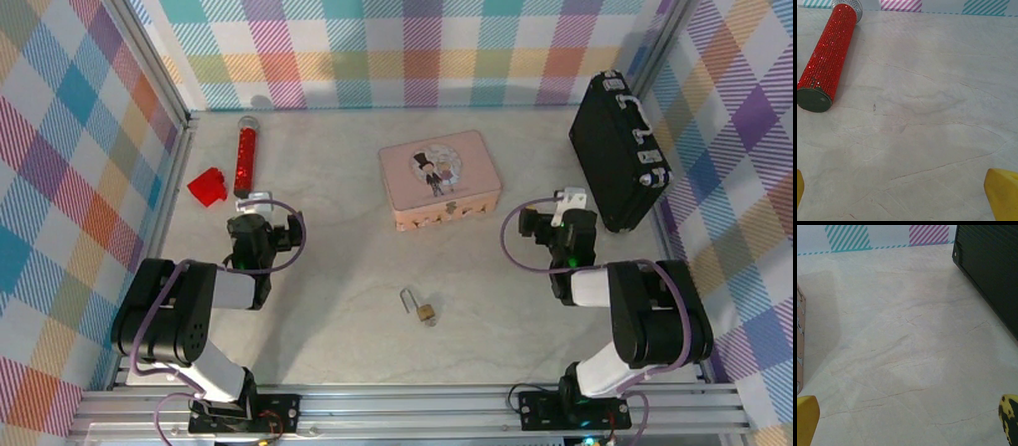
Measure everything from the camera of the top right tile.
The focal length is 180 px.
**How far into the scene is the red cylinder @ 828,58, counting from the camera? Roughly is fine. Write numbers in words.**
Twenty centimetres

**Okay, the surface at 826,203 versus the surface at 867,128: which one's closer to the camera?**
The surface at 826,203

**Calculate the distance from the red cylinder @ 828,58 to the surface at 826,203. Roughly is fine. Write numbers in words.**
Fifteen centimetres

